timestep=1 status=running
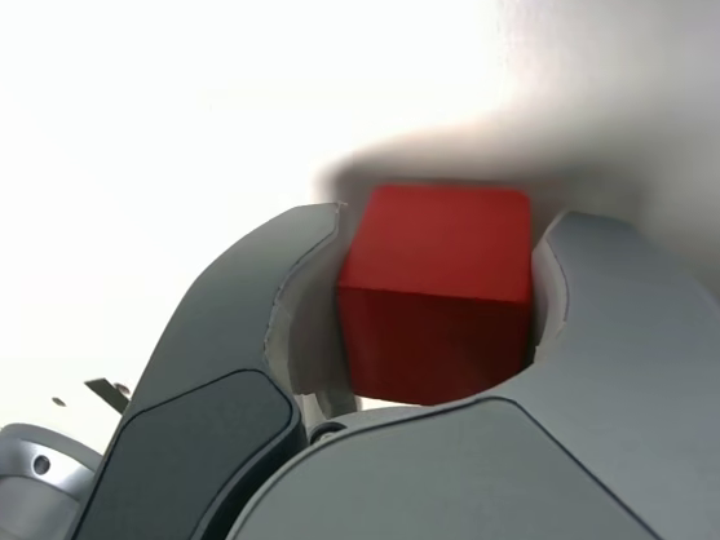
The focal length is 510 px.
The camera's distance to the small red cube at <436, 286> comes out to 10.2cm.
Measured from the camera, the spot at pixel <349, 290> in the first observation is 10.5cm away.
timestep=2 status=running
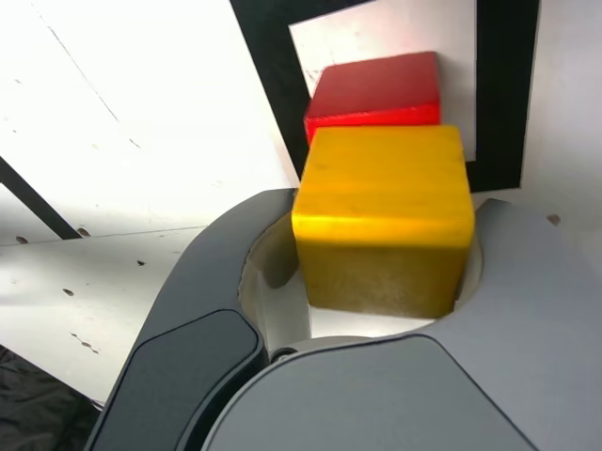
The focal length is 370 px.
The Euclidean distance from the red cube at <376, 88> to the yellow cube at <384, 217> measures 5.5cm.
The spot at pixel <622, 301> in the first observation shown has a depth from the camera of 7.7cm.
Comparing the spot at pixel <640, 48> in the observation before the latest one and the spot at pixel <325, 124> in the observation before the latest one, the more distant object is the spot at pixel <325, 124> in the observation before the latest one.
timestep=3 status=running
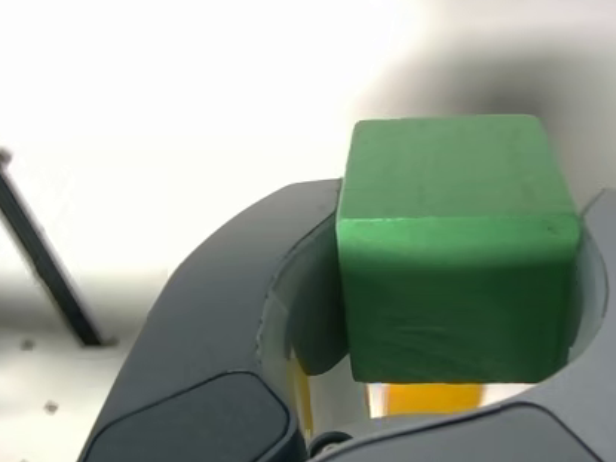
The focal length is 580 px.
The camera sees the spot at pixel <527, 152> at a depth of 10.5cm.
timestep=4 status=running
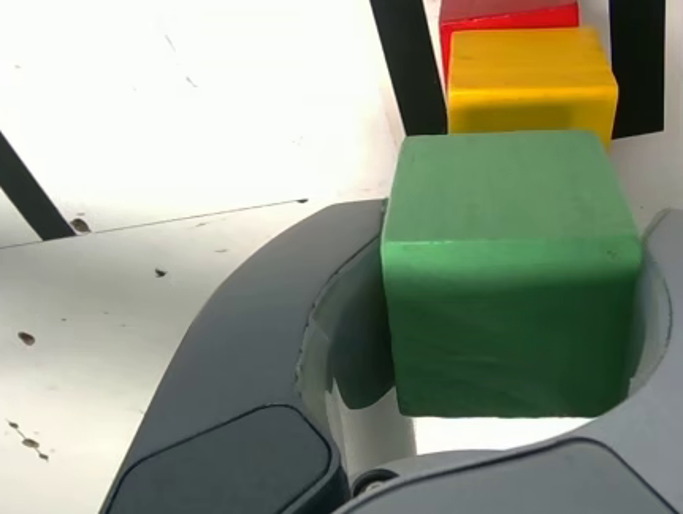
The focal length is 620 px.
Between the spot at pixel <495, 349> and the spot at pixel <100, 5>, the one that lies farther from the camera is the spot at pixel <100, 5>.
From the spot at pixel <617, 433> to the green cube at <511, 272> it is 3.4cm.
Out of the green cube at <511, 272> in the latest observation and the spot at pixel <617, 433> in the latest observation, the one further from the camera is the green cube at <511, 272> in the latest observation.
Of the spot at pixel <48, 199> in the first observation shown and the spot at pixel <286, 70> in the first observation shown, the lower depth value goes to the spot at pixel <286, 70> in the first observation shown.
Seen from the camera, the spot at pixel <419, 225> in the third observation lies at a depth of 9.1cm.
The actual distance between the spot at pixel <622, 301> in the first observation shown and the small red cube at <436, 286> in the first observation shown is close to 3.5cm.
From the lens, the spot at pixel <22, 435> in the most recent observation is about 44.1cm away.
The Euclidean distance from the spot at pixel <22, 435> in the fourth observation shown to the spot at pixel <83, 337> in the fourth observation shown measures 13.4cm.
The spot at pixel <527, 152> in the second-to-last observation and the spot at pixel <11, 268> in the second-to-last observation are 33.5cm apart.
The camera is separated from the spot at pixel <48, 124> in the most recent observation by 27.1cm.
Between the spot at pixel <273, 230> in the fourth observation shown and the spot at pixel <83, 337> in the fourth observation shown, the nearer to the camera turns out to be the spot at pixel <273, 230> in the fourth observation shown.
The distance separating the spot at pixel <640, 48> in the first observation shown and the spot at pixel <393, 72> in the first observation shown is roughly 5.4cm.
